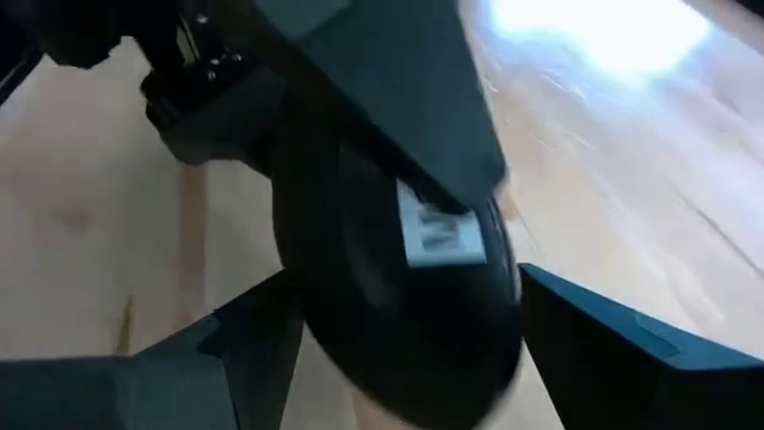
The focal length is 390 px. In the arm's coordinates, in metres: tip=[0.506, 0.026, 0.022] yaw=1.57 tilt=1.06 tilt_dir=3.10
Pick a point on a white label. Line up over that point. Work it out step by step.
White label: at (441, 231)
Where the gripper would land: (420, 282)
Error right in the image ≈ -0.003 m
Error up in the image ≈ -0.014 m, ignoring height (the point only appears above the landing spot because of the viewpoint)
Image right, in the arm's axes = (cos(yaw), sin(yaw)) = (cos(1.57), sin(1.57)) = (0.001, 1.000)
Image up, in the arm's axes = (-sin(yaw), cos(yaw)) = (-1.000, 0.001)
Move = error right × image right + error up × image up = -0.003 × (0.001, 1.000) + (-0.014) × (-1.000, 0.001) = (0.014, -0.003) m
Target = tip + move = (0.506, 0.026) + (0.014, -0.003) = (0.520, 0.023) m
Length of the move = √(0.014² + (-0.003)²) = 0.014 m
Lined up before moving (within 0.02 m)? 0.014 < 0.02, so yes
